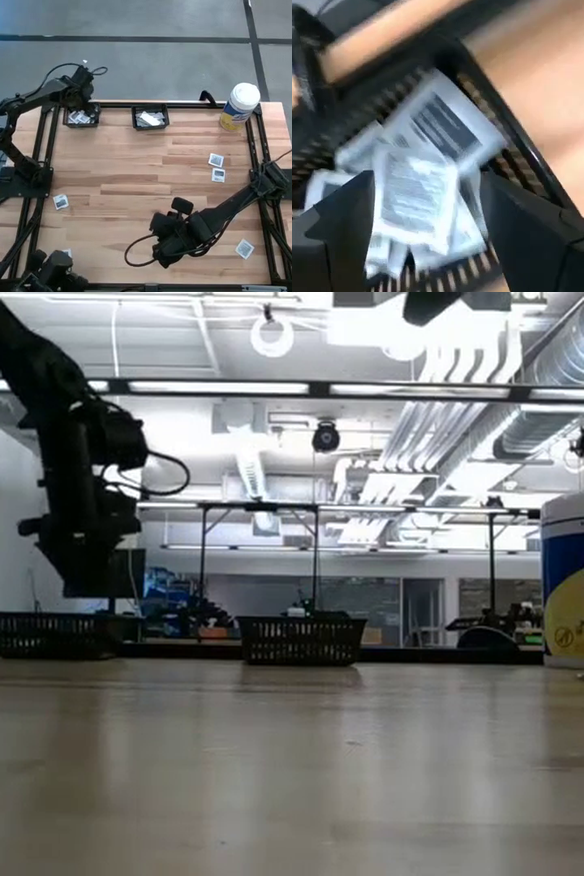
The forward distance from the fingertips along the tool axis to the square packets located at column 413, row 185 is 37 mm.
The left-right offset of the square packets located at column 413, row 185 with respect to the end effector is 6 mm to the left.
